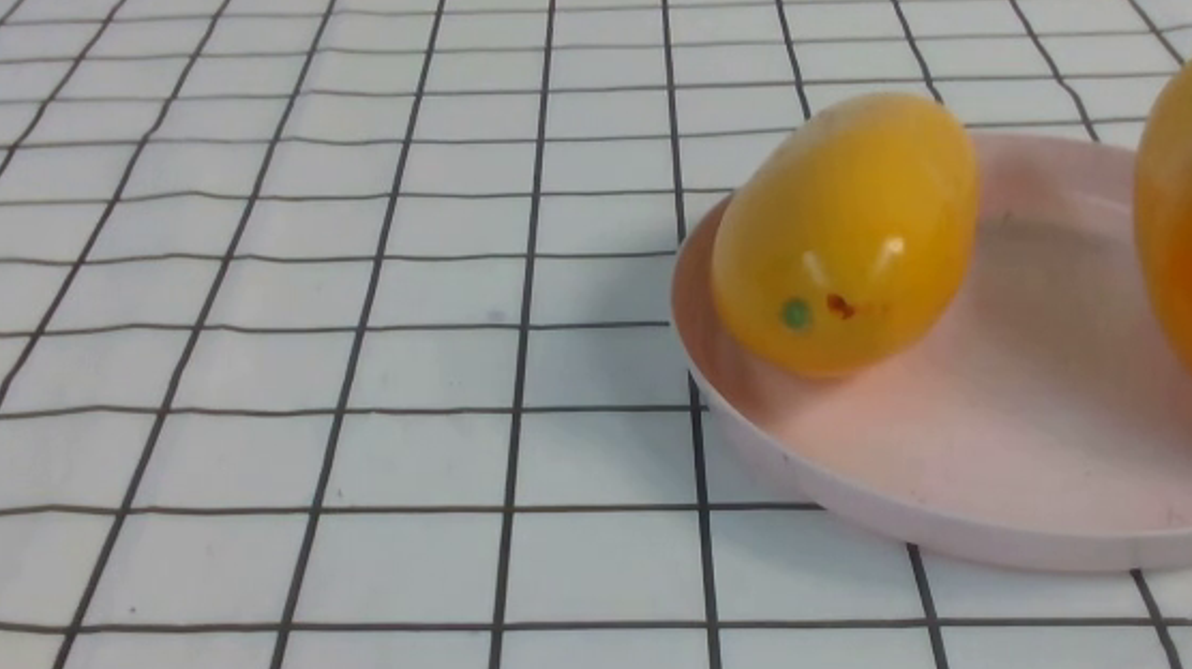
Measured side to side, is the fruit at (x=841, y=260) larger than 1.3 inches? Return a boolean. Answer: true
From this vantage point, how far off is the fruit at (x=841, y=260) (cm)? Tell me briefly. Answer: The fruit at (x=841, y=260) lies at roughly 29.8 centimeters from the camera.
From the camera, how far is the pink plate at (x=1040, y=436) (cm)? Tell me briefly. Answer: Relative to the camera, the pink plate at (x=1040, y=436) sits at a depth of 32.8 centimeters.
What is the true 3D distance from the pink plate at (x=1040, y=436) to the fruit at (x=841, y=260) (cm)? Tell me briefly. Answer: The pink plate at (x=1040, y=436) and the fruit at (x=841, y=260) are 7.5 centimeters apart.
